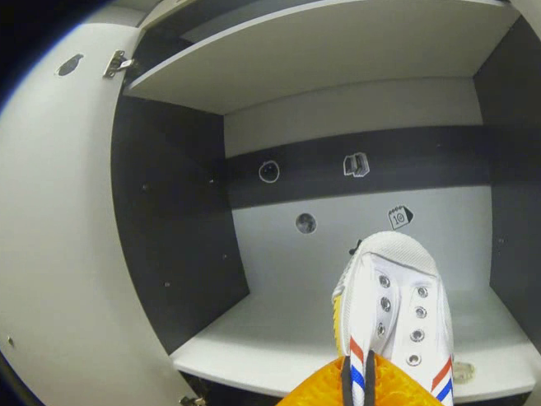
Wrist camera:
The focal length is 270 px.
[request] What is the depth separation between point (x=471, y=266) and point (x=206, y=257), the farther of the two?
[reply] 0.126 m
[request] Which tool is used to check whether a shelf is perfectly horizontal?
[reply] A spirit level
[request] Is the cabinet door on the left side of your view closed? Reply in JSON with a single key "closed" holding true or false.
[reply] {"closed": false}
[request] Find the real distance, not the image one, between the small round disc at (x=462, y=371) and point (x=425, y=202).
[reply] 0.294 m
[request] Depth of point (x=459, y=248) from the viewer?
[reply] 0.337 m
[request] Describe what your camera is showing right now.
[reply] A white shoe with red and blue stripes is held by orange gripper fingers in front of an open cabinet with white and dark grey panels and a few small stickers on its back.
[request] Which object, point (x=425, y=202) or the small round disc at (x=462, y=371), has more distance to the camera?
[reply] point (x=425, y=202)
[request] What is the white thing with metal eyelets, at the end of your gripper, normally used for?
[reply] It is a shoe, worn on the foot to protect it when walking.
